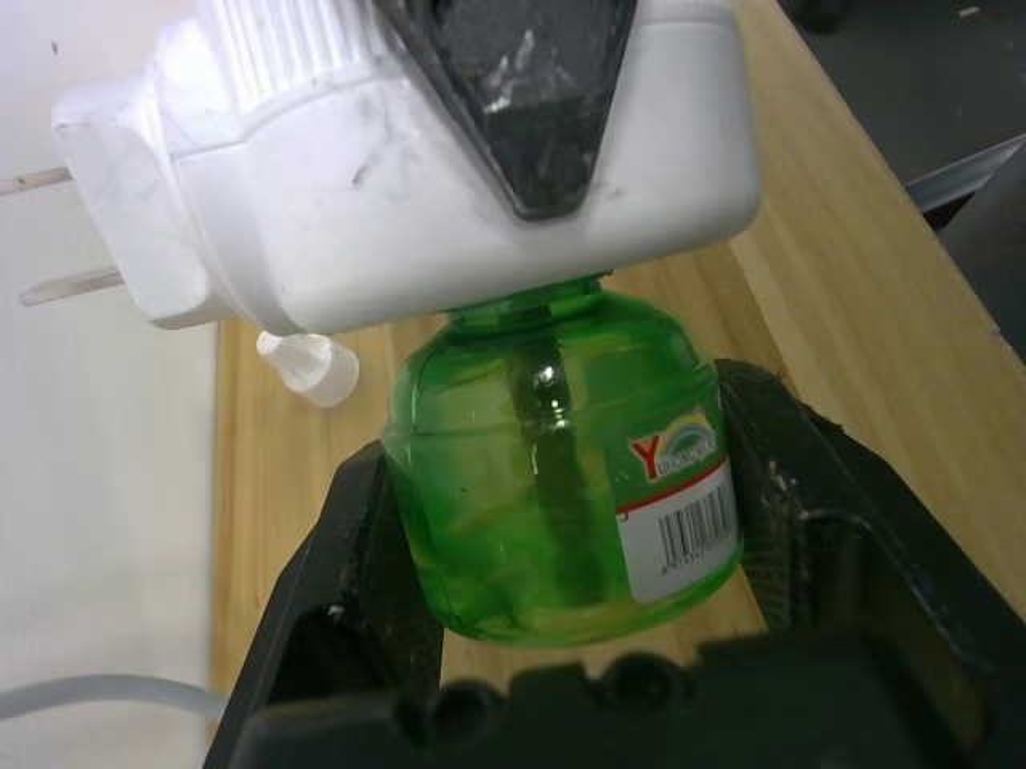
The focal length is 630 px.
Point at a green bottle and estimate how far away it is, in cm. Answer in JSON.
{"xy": [553, 439], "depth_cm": 7.1}
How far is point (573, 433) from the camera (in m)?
0.071
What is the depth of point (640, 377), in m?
0.073
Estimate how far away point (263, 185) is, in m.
0.061
